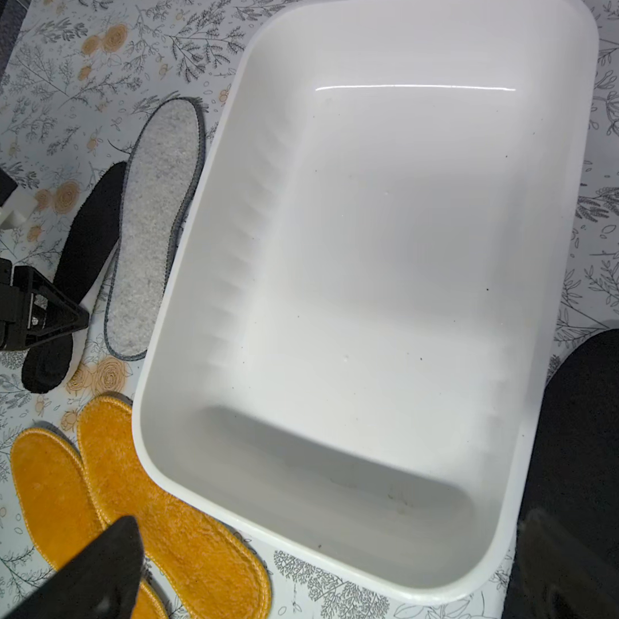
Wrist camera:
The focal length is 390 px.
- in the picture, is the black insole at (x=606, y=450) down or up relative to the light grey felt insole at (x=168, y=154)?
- down
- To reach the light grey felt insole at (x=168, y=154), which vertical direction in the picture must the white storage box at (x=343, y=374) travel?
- up
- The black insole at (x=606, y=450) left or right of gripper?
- right
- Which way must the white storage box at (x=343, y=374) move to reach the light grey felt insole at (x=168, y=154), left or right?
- left
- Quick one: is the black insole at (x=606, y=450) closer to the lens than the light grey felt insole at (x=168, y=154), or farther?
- closer
